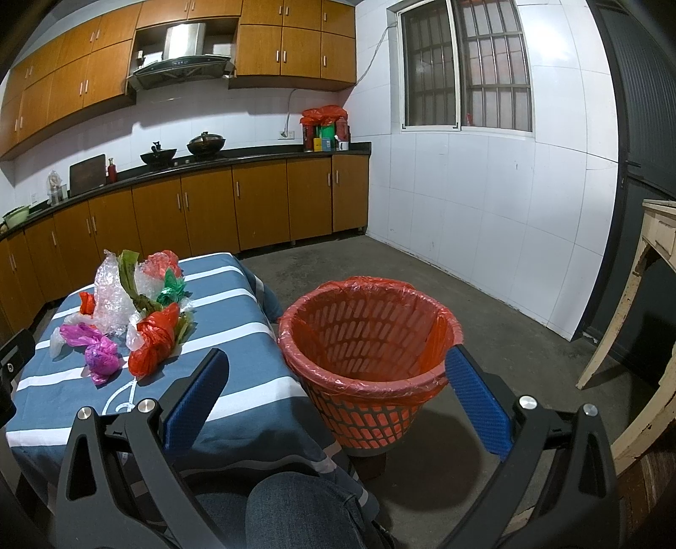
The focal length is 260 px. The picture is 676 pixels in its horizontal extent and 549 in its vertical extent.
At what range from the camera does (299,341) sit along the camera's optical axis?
41.6 centimetres

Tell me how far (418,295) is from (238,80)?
2195 mm

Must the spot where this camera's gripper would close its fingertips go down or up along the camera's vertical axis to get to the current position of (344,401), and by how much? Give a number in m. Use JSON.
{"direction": "down", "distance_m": 0.122}

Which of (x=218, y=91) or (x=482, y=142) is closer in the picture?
(x=482, y=142)

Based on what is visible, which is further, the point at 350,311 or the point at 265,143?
the point at 265,143

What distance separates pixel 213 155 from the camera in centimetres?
171.9

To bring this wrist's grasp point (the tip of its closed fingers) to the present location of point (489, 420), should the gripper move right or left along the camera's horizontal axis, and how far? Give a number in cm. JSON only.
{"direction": "right", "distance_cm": 5.0}

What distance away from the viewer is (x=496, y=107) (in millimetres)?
1176

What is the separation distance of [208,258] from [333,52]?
224.6cm

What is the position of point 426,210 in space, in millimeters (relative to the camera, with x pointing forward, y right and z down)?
(1723, 621, -450)

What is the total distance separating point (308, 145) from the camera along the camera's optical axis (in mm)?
2229

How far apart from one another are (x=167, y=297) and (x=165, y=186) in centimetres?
148.5

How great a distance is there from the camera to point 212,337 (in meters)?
0.357

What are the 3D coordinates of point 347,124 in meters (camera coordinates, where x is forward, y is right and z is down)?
(2.208, 0.087, -1.436)

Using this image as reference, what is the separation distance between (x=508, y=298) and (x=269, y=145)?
2.289 meters

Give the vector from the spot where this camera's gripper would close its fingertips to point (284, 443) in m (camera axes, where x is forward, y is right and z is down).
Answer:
(0.122, -0.063, 0.158)

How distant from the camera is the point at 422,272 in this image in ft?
5.576

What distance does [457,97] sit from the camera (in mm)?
1282

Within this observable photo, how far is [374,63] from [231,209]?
171.7cm

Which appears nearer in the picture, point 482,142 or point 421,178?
point 482,142

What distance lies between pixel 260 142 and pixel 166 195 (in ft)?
3.462

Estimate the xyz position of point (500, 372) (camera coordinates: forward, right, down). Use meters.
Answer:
(0.855, 0.657, 0.396)

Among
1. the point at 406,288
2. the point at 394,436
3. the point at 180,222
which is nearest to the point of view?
the point at 394,436

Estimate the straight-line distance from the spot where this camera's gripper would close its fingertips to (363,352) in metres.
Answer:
0.448

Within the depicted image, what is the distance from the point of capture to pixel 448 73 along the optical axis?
136.6cm

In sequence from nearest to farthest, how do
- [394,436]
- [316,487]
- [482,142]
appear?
[316,487], [394,436], [482,142]

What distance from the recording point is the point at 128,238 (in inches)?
54.63
